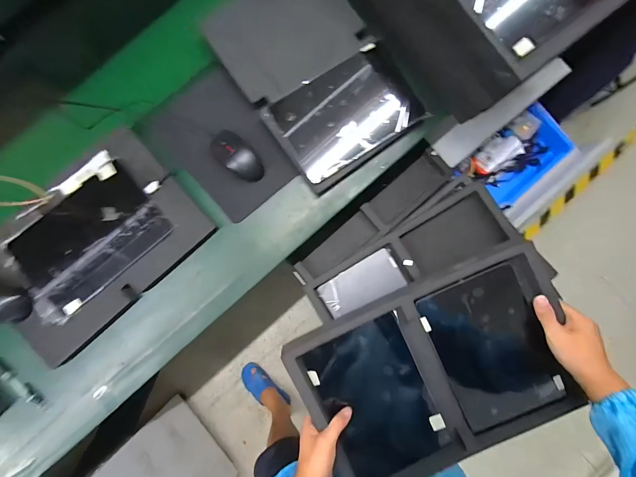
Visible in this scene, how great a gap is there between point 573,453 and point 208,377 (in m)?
1.467

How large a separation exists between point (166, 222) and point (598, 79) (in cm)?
137.1

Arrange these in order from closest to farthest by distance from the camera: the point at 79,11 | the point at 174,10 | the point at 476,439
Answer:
the point at 476,439, the point at 174,10, the point at 79,11

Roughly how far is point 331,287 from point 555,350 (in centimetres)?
37.6

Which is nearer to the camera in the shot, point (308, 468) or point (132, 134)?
point (308, 468)

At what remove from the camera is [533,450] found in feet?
3.948

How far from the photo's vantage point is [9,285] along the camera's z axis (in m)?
0.519

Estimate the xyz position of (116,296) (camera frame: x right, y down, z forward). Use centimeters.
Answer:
(-36.4, 10.4, 53.0)

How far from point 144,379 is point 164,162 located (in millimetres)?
408

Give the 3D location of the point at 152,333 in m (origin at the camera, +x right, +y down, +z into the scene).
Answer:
(-0.311, 0.178, 0.553)

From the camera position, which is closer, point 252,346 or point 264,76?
point 264,76

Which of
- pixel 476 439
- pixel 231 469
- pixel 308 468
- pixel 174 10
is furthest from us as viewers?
pixel 231 469

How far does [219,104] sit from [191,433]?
1140 mm

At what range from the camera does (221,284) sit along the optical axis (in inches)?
22.52

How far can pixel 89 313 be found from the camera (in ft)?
1.719

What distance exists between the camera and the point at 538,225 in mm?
1217

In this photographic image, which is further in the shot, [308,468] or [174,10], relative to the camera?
[174,10]

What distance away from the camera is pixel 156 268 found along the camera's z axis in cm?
53.5

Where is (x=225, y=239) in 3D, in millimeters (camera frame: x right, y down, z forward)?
(-179, 1, 572)

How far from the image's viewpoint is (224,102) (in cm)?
56.8

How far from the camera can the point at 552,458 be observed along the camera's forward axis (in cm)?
115.8

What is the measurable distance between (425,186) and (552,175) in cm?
36.6

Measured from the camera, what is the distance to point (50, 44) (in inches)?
27.77
